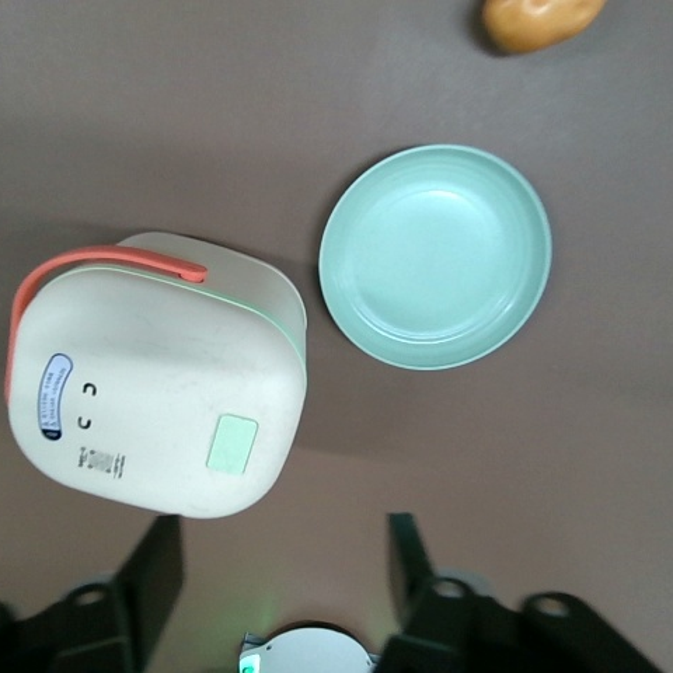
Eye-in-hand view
the button at (236, 446) measured width (inches) = 1.0
the button at (236, 446) distance from viewpoint (inches) = 13.8
